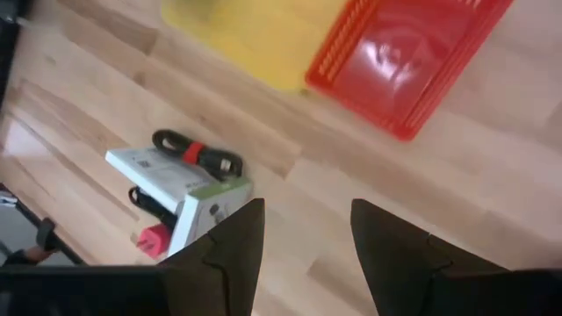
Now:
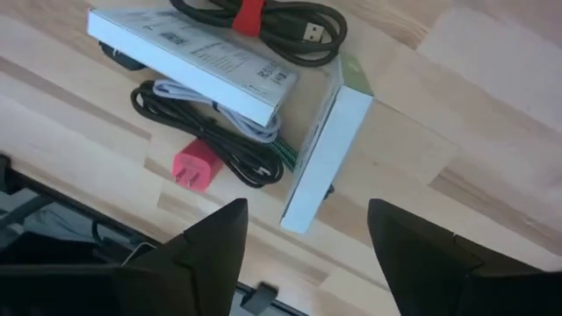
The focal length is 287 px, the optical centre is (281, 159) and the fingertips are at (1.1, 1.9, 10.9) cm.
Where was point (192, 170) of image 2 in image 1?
[151, 242]
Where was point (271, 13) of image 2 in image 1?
[203, 153]
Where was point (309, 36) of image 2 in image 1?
[223, 166]
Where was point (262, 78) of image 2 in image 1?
[185, 188]
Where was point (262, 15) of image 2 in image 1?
[198, 154]
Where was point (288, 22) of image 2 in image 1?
[211, 158]
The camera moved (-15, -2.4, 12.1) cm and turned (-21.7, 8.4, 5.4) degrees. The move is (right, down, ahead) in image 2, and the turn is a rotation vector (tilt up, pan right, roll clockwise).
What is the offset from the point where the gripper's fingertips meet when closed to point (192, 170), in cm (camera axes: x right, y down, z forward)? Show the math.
Same point in image 1: (151, 242)
Lens distortion: small
Corrected for the turn = (151, 242) rotated by (21.7, -8.4, -5.4) degrees = (107, 147)
Parallax in x = 107 - 192 = -85 px
Pixels from centre = 107 - 281 = -174 px
Depth = (focal length · move right - pixels from centre · move ahead) / parallax = (287 · (-15) - (-174) · 12.1) / (-85) = (-4305 - (-2105.4)) / (-85) = -2199.6 / (-85) = 25.9 cm
Right of the camera = (x - centre x) · depth / focal length = (192 - 281) · 25.9 / 287 = -8.0 cm
Down from the camera = (y - centre y) · depth / focal length = (170 - 159) · 25.9 / 287 = 1.0 cm
Offset = (right, down, depth) - fingertips = (-8.0, 1.0, 25.9) - (1.1, 1.9, 10.9) = (-9.1, -0.9, 15.0) cm
Is that point where the fingertips would close? no
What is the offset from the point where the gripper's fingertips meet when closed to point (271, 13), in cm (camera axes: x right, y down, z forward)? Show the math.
Same point in image 1: (203, 153)
Lens distortion: small
Corrected for the turn = (203, 153) rotated by (21.7, -8.4, -5.4) degrees = (141, 45)
Parallax in x = 141 - 271 = -130 px
Pixels from centre = 141 - 281 = -140 px
Depth = (focal length · move right - pixels from centre · move ahead) / parallax = (287 · (-15) - (-140) · 12.1) / (-130) = (-4305 - (-1694)) / (-130) = -2611 / (-130) = 20.1 cm
Right of the camera = (x - centre x) · depth / focal length = (271 - 281) · 20.1 / 287 = -0.7 cm
Down from the camera = (y - centre y) · depth / focal length = (13 - 159) · 20.1 / 287 = -10.2 cm
Offset = (right, down, depth) - fingertips = (-0.7, -10.2, 20.1) - (1.1, 1.9, 10.9) = (-1.8, -12.1, 9.2) cm
Is that point where the fingertips would close? no
